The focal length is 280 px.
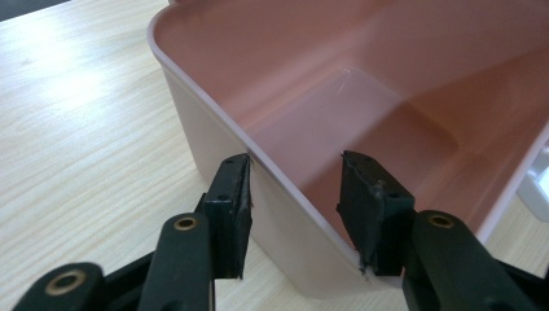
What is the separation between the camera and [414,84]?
0.897 feet

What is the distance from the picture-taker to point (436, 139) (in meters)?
0.265

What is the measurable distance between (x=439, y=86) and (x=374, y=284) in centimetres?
23.9

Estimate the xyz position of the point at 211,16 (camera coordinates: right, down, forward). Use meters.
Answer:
(-0.039, -0.086, 0.173)

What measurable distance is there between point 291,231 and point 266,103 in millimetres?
167

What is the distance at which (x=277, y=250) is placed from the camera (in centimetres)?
16.8

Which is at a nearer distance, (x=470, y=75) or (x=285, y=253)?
(x=285, y=253)

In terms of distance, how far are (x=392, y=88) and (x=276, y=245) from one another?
214mm

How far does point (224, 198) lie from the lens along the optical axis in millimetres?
72

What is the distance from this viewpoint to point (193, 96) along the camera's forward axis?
114 mm

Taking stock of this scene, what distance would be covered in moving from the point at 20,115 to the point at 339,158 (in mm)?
286

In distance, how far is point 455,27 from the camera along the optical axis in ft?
0.738

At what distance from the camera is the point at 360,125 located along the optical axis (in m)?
0.267

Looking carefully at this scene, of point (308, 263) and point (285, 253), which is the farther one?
point (285, 253)

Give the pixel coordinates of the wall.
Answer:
[285,233]

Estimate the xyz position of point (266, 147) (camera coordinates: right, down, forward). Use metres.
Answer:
(-0.007, -0.008, 0.244)

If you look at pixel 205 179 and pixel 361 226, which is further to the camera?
pixel 205 179

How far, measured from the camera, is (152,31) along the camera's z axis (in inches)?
5.22
